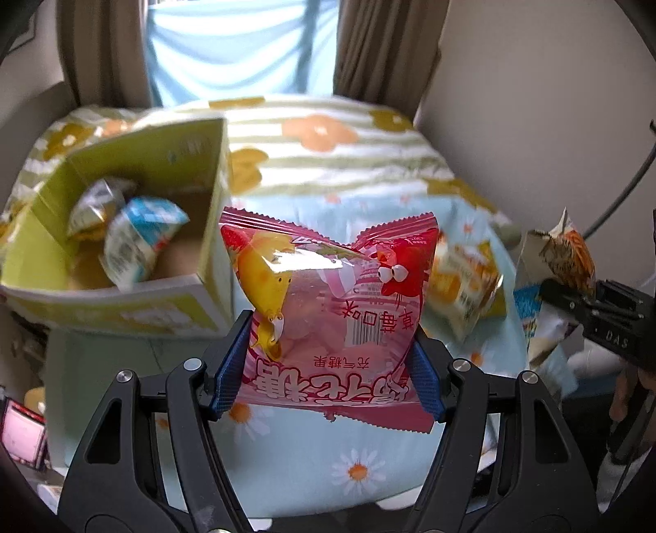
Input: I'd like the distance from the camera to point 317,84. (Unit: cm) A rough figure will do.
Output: 122 cm
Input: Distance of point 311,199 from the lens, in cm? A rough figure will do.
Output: 43 cm
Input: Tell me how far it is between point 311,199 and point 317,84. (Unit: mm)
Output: 1183 mm
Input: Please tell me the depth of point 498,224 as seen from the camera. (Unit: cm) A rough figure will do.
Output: 62 cm
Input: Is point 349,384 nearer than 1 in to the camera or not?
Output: no
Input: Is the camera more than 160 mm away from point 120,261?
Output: yes
